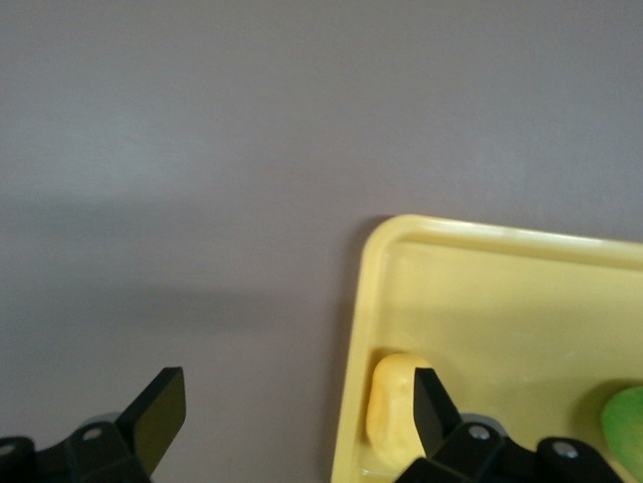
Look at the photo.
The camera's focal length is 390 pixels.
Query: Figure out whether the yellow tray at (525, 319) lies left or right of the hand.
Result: right
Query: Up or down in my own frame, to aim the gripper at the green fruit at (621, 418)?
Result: down
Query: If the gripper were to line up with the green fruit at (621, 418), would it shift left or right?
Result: right
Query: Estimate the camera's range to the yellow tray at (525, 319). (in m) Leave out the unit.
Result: 0.327
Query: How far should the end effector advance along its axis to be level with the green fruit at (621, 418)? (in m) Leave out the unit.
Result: 0.133
